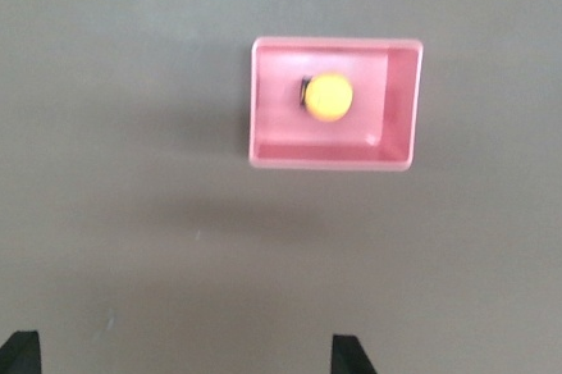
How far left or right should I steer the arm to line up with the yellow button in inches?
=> 3.9 inches right, more or less.
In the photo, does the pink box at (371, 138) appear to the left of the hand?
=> no
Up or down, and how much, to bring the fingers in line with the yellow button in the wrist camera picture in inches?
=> Go 3.6 inches up.
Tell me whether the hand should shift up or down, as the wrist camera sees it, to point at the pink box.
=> Move up in the image.
